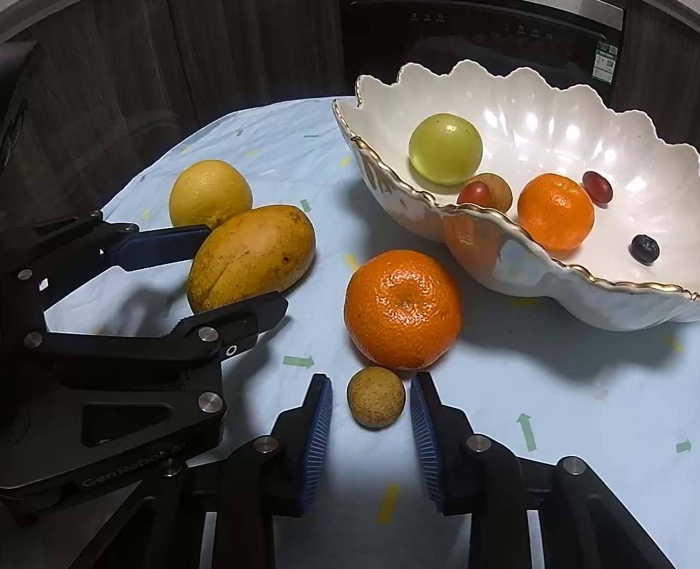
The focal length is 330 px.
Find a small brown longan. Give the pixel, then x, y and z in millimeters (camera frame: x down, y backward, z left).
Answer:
(376, 397), at (39, -107, -9)

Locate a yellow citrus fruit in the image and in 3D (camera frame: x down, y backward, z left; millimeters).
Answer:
(210, 193), at (-50, -160, 76)

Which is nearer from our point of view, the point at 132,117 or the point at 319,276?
the point at 319,276

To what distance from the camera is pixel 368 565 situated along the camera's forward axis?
7.9cm

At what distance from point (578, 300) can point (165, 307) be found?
0.660ft

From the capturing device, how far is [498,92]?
0.240 meters

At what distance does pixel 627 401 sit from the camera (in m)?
0.099

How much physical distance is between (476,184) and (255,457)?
0.512 feet

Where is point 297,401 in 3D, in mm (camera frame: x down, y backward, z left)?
(48, -127, 22)

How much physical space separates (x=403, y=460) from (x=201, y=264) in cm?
12.2

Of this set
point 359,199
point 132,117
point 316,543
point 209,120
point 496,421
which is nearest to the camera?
point 316,543

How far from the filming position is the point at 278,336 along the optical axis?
149 mm

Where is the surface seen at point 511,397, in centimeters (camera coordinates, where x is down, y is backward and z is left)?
(4.6, -11.5, -6.6)

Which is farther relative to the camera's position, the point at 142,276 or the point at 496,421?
the point at 142,276

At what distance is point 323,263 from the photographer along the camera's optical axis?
0.581 ft

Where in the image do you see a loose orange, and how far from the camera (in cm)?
[403, 309], 11.3 cm

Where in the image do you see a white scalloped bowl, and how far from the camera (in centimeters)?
(603, 293), 7.9 centimeters

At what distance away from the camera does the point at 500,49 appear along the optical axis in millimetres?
461

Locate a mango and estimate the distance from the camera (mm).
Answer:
(252, 256), 144 mm

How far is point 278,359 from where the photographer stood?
140mm

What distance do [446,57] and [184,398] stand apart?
714 mm

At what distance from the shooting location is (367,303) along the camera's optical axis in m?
0.118
